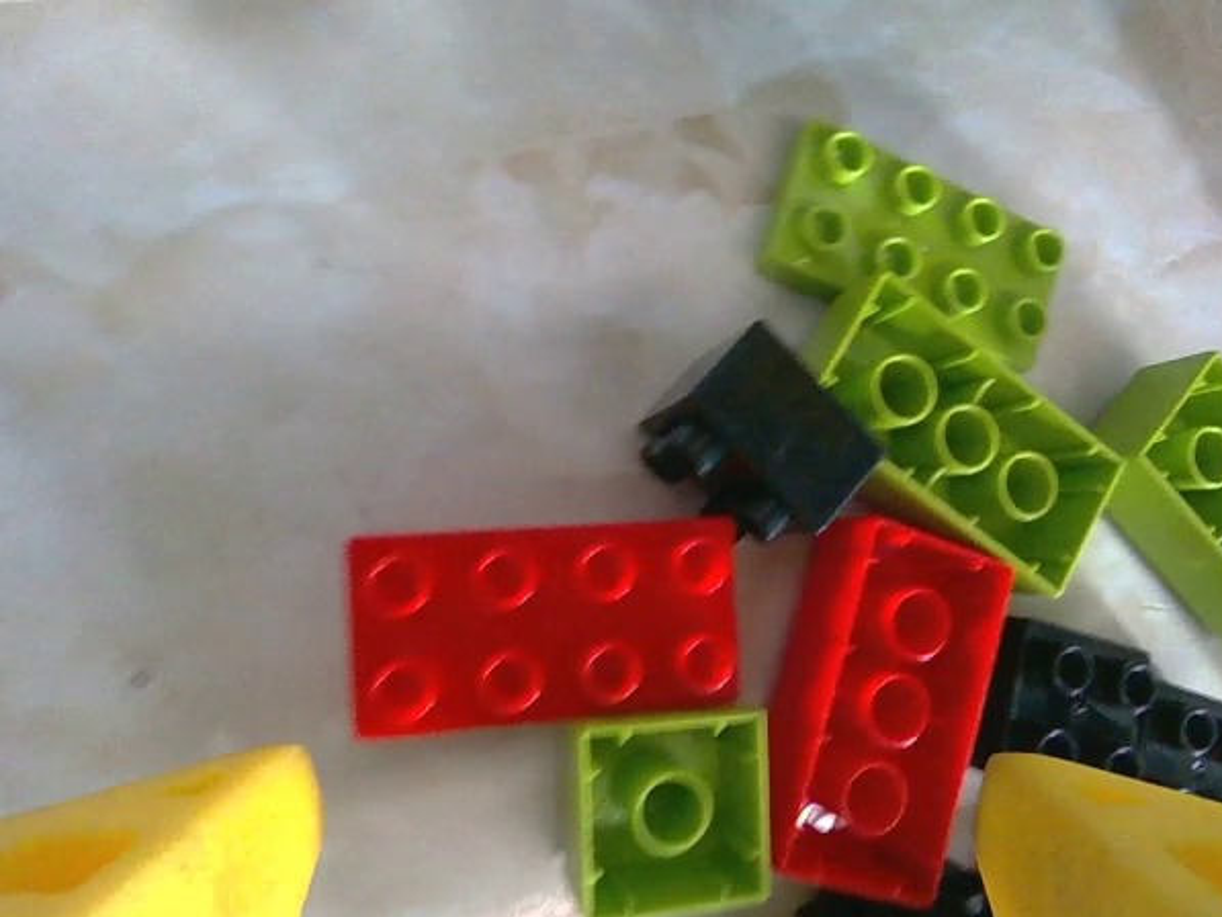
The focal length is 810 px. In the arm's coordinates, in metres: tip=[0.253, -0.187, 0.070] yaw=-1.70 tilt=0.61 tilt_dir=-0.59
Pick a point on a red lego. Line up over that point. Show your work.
Red lego: pixel (498, 625)
Going straight down, the gripper lands at: (580, 732)
Gap right in the picture: about -0.013 m
Gap up in the picture: about 0.016 m
Picture right, in the arm's axes = (cos(yaw), sin(yaw)) = (cos(-1.70), sin(-1.70)) = (-0.129, -0.992)
Picture up, in the arm's axes = (-sin(yaw), cos(yaw)) = (0.992, -0.129)
Move = gap right * picture right + gap up * picture up = -0.013 * (-0.129, -0.992) + 0.016 * (0.992, -0.129) = (0.018, 0.011) m
New position = tip + move = (0.253, -0.187) + (0.018, 0.011) = (0.271, -0.176) m
Distance to move = sqrt(0.018^2 + 0.011^2) = 0.021 m
Already lined up (within 0.02 m)? 0.021 >= 0.02, so no
